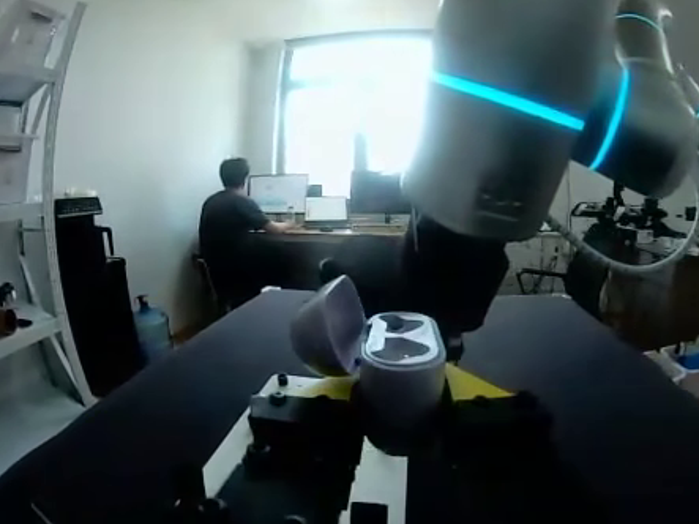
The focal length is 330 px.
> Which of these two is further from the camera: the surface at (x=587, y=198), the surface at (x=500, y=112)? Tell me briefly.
The surface at (x=587, y=198) sits farther back.
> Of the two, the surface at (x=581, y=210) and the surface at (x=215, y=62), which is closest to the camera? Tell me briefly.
The surface at (x=581, y=210), by the look of it.
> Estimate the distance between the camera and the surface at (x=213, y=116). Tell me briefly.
Approximately 249 cm.
